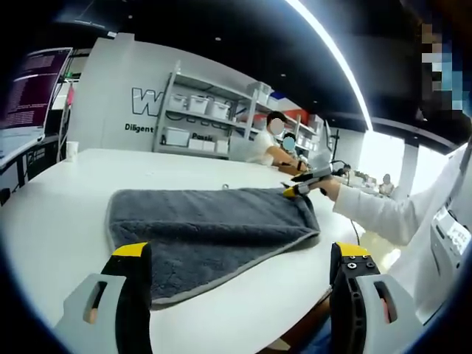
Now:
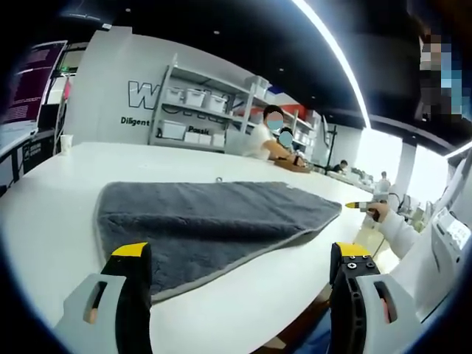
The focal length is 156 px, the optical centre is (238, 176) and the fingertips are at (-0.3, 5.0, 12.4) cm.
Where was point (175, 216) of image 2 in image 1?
[186, 223]
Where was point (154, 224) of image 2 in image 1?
[166, 231]
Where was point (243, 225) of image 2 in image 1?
[251, 230]
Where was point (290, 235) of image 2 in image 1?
[296, 238]
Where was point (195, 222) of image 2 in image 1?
[205, 228]
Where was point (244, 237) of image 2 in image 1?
[252, 241]
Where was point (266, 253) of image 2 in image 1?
[274, 256]
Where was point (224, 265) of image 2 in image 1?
[235, 268]
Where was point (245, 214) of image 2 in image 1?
[253, 219]
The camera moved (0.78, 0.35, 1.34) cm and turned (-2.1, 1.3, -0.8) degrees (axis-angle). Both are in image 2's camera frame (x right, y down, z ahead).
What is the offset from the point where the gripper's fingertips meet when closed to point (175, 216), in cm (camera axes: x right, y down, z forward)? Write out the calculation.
Match in image 1: (186, 223)
Lens distortion: small
Corrected for the turn = (186, 223) rotated by (2.1, -1.3, 0.8) degrees = (182, 216)
Shift in x = 182 - 175 = 7 px, too small to triangulate
Depth ≈ 22.1 cm
Right of the camera ≈ -9.8 cm
Down from the camera ≈ 6.2 cm
From the fingertips = (right, down, depth) - fingertips = (-9.8, 6.2, 22.1) - (-0.3, 5.0, 12.4) = (-9.5, 1.2, 9.7) cm
Would the fingertips close on that exact spot? no
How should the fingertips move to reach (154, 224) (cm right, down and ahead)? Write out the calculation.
Match in image 1: (166, 231)
Lens distortion: too large to triangulate
Depth ≈ 19.8 cm
Right of the camera ≈ -12.4 cm
Down from the camera ≈ 7.1 cm
From the fingertips = (right, down, depth) - fingertips = (-12.4, 7.1, 19.8) - (-0.3, 5.0, 12.4) = (-12.1, 2.1, 7.4) cm
Would the fingertips close on that exact spot? no
